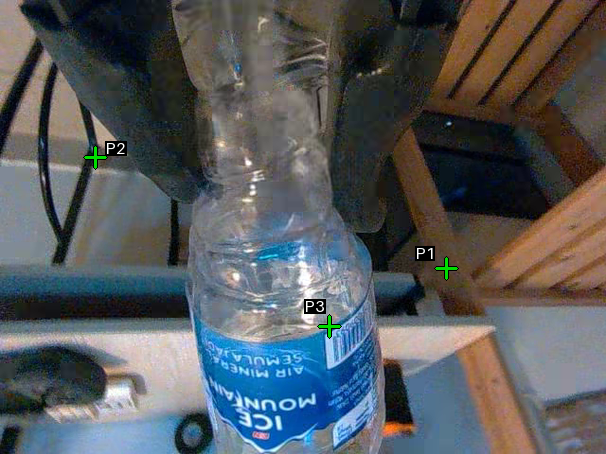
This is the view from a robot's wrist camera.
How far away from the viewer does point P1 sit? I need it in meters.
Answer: 0.516 m
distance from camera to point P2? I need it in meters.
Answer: 0.849 m
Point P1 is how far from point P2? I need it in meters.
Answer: 0.761 m
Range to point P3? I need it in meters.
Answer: 0.095 m
